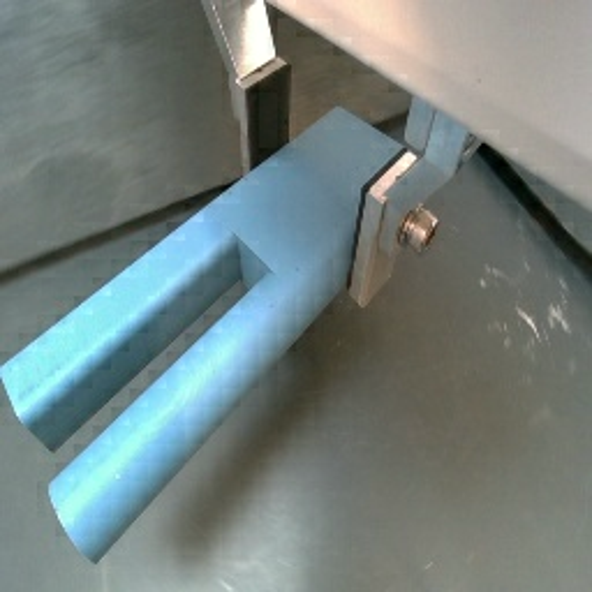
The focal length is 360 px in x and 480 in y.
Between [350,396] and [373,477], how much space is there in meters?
0.03

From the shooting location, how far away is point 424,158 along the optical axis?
109 millimetres

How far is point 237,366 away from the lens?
11.3 centimetres

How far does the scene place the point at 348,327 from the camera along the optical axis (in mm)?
183

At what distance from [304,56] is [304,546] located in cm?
20.5

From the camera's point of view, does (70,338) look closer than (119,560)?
Yes

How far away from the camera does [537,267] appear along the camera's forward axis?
19.2 centimetres

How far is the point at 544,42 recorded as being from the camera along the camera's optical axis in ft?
0.18

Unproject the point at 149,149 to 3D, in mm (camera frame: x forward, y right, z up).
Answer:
(212, -83, 66)

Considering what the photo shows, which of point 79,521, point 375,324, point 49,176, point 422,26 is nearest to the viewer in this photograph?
point 422,26

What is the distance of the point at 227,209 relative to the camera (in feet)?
0.46

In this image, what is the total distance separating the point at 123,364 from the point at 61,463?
0.07 metres

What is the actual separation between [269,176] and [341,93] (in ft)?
0.37

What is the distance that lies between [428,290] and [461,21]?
0.14 m

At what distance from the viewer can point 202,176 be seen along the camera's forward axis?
0.22 metres

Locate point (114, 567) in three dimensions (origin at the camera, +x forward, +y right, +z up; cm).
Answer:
(14.0, -6.8, -7.9)

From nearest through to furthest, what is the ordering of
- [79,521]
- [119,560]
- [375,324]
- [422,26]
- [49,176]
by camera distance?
1. [422,26]
2. [79,521]
3. [119,560]
4. [375,324]
5. [49,176]

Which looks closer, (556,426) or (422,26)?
(422,26)

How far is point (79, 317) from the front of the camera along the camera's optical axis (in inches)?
4.51

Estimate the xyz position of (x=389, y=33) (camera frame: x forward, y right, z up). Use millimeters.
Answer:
(70, 19, 39)

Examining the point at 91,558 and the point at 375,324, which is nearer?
the point at 91,558

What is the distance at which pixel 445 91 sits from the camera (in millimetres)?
66

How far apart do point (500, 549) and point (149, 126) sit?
0.23 metres
